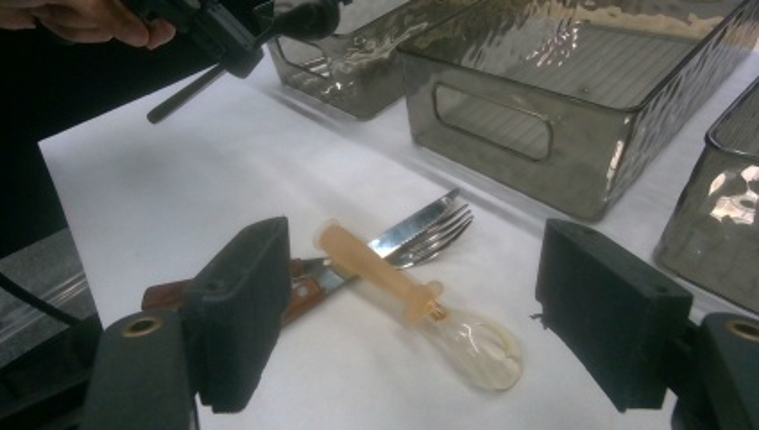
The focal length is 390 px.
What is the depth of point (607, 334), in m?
0.074
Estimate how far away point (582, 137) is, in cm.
19.2
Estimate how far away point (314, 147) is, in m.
0.330
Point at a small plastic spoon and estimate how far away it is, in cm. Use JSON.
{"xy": [478, 344], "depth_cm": 18.6}
